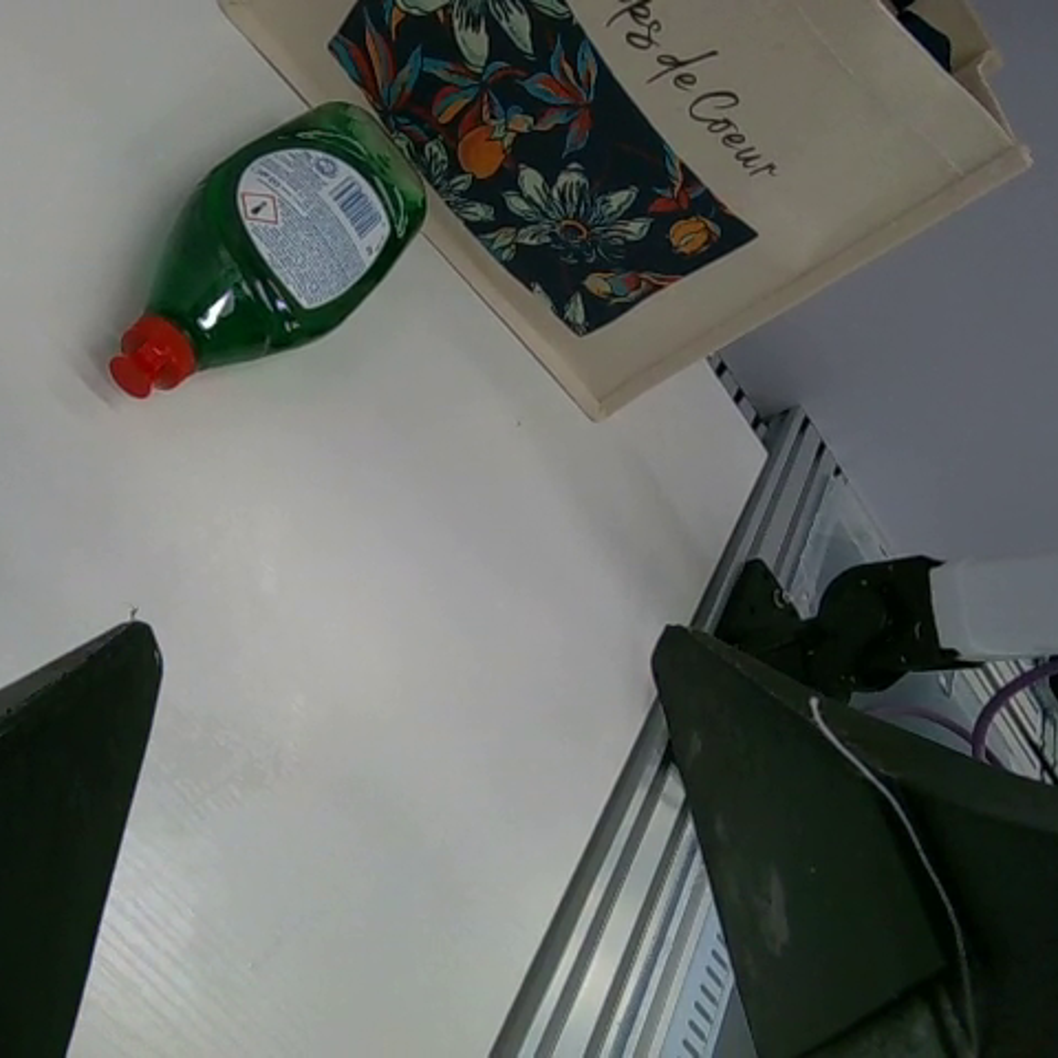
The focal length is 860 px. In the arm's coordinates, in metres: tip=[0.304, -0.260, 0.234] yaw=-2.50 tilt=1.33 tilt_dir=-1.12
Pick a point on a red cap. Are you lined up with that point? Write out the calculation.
Red cap: pixel (157, 351)
Spot straight below the gripper: (41, 774)
Gap right in the picture: about 0.006 m
Gap up in the picture: about 0.164 m
Picture right, in the arm's axes = (cos(yaw), sin(yaw)) = (cos(-2.50), sin(-2.50)) = (-0.801, -0.598)
Picture up, in the arm's axes = (-sin(yaw), cos(yaw)) = (0.598, -0.801)
Move = gap right * picture right + gap up * picture up = 0.006 * (-0.801, -0.598) + 0.164 * (0.598, -0.801) = (0.093, -0.135) m
New position = tip + move = (0.304, -0.260) + (0.093, -0.135) = (0.397, -0.395) m
Length of the move = sqrt(0.093^2 + (-0.135)^2) = 0.164 m
Lined up (within 0.02 m)? 0.164 >= 0.02, so no
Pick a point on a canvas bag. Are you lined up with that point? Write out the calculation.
Canvas bag: pixel (818, 133)
Spot straight below the gripper: (41, 774)
Gap right in the picture: about 0.251 m
Gap up in the picture: about 0.302 m
Picture right, in the arm's axes = (cos(yaw), sin(yaw)) = (cos(-2.50), sin(-2.50)) = (-0.801, -0.598)
Picture up, in the arm's axes = (-sin(yaw), cos(yaw)) = (0.598, -0.801)
Move = gap right * picture right + gap up * picture up = 0.251 * (-0.801, -0.598) + 0.302 * (0.598, -0.801) = (-0.020, -0.392) m
New position = tip + move = (0.304, -0.260) + (-0.020, -0.392) = (0.284, -0.652) m
Length of the move = sqrt((-0.020)^2 + (-0.392)^2) = 0.393 m
Lined up (within 0.02 m)? 0.393 >= 0.02, so no
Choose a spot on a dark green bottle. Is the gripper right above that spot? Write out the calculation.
Dark green bottle: pixel (289, 232)
Spot straight below the gripper: (41, 774)
Gap right in the picture: about 0.055 m
Gap up in the picture: about 0.246 m
Picture right, in the arm's axes = (cos(yaw), sin(yaw)) = (cos(-2.50), sin(-2.50)) = (-0.801, -0.598)
Picture up, in the arm's axes = (-sin(yaw), cos(yaw)) = (0.598, -0.801)
Move = gap right * picture right + gap up * picture up = 0.055 * (-0.801, -0.598) + 0.246 * (0.598, -0.801) = (0.103, -0.230) m
New position = tip + move = (0.304, -0.260) + (0.103, -0.230) = (0.407, -0.490) m
Length of the move = sqrt(0.103^2 + (-0.230)^2) = 0.252 m
Lined up (within 0.02 m)? 0.252 >= 0.02, so no
